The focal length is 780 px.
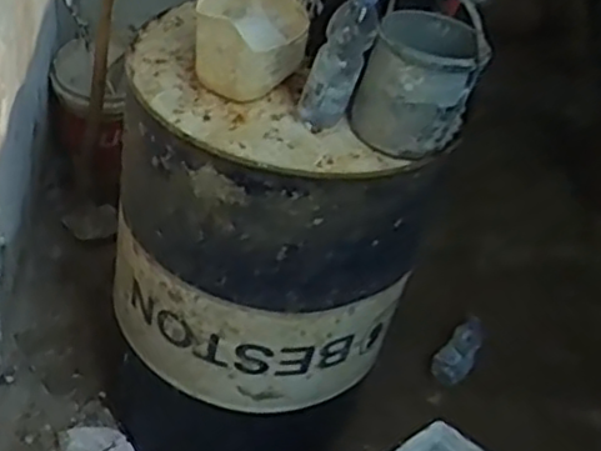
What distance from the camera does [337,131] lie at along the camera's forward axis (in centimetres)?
129.9

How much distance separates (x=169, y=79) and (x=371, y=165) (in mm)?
377

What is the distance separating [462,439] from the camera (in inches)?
57.04

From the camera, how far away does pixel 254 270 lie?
1.335m

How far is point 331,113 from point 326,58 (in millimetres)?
95

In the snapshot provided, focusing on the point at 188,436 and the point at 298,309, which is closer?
the point at 298,309

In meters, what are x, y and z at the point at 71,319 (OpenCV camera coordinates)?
(-0.652, 0.272, 2.183)

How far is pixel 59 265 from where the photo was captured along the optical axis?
7.447 ft

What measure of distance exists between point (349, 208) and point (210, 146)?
0.753ft

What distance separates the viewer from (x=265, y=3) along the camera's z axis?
4.490 ft

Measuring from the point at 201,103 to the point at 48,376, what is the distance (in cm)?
100.9

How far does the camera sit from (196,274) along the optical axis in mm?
1366

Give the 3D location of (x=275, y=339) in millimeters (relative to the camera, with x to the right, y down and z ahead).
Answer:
(-51, 204, 1457)

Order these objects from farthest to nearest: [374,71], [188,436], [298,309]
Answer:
[188,436]
[298,309]
[374,71]

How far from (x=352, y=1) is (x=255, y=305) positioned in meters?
0.540

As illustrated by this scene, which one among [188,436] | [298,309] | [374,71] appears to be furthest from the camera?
[188,436]

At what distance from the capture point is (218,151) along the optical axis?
3.912 feet

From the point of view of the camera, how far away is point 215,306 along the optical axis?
4.589ft

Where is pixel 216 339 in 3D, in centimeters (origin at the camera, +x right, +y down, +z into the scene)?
(-15.8, 21.0, 146.7)

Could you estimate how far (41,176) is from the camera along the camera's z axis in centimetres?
241.1

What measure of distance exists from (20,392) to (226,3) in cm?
108.4

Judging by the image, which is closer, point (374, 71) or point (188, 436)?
point (374, 71)
